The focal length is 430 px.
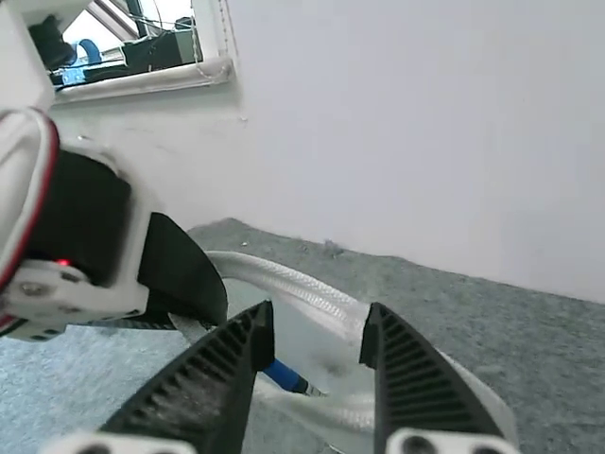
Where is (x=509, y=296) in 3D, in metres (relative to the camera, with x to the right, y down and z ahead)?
(0.207, 0.072, 0.446)

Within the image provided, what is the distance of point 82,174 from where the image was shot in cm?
13.2

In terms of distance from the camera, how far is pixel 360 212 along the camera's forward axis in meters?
0.574

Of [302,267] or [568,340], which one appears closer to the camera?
[568,340]

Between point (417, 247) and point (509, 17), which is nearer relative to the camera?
point (509, 17)

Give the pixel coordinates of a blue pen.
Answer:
[284, 375]

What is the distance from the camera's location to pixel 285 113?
588 mm

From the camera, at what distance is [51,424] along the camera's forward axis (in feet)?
1.228

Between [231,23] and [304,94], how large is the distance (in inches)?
5.73

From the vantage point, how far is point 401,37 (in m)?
0.442

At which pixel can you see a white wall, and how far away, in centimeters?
(425, 122), 46.2 centimeters

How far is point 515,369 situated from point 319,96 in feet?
1.227

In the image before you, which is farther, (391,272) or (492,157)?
(391,272)

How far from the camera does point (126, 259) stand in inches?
5.47

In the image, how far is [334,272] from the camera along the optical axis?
1.786 ft

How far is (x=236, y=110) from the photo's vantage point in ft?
2.127

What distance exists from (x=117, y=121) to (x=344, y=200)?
57.2 cm

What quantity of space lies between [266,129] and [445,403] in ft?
1.895

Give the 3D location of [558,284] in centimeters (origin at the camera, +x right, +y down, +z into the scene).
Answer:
(25.5, 5.9, 44.2)
